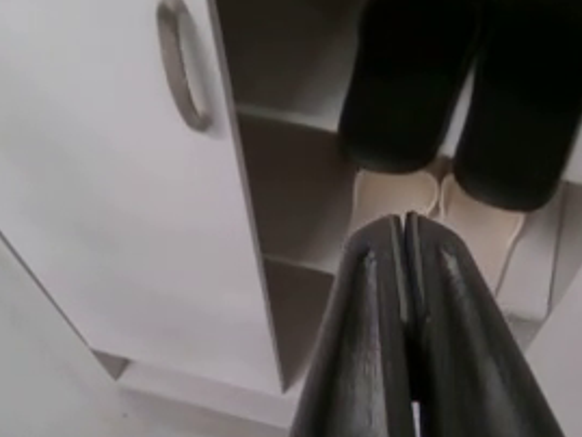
The surface at 33,310 — depth? Answer in a sentence.

Its depth is about 46.6 inches.

Camera-to-surface at 528,191 range? Tell me briefly.

Close to 20.7 inches.

Compute the depth difference, the surface at 11,383 minus the surface at 247,347. Tell me briefly.

12.0 inches, approximately.

